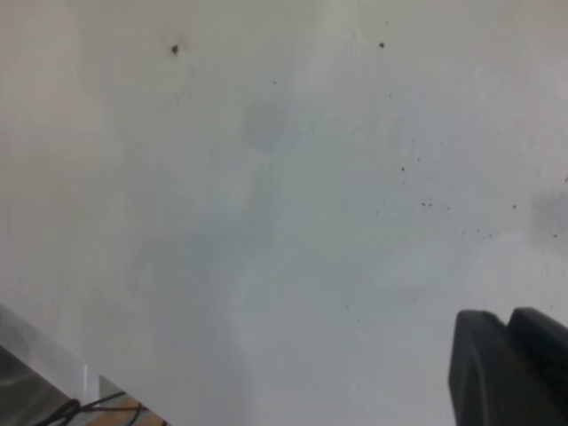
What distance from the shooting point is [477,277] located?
21.2cm

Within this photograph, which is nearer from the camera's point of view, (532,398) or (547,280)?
(532,398)

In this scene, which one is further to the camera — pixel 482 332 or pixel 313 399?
pixel 313 399

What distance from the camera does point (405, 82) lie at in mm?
208

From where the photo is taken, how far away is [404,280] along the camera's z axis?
23.0cm

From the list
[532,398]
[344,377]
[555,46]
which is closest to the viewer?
[532,398]

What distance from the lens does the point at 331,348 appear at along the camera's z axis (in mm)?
261

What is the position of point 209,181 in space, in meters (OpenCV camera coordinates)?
(-0.036, -0.019, 0.278)

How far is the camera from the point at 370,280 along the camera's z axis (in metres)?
0.239

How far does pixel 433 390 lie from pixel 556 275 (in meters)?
0.075

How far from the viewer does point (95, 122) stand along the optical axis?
317 millimetres

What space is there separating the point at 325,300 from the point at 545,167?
11.3 centimetres

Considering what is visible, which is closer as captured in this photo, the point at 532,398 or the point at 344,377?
the point at 532,398

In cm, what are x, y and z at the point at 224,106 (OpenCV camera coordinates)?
(-2.6, -5.4, 26.0)

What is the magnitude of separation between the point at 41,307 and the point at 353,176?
0.288m

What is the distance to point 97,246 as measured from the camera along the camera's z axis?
0.348m

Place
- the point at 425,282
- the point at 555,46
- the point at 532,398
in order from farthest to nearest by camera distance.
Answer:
1. the point at 425,282
2. the point at 555,46
3. the point at 532,398

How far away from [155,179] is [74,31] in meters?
0.096

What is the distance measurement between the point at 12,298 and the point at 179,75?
262mm

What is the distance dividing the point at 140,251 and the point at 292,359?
11.4 cm

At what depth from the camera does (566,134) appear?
182 millimetres

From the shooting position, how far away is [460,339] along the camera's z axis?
0.357 ft

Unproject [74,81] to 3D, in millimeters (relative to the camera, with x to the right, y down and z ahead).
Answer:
(-119, -80, 318)
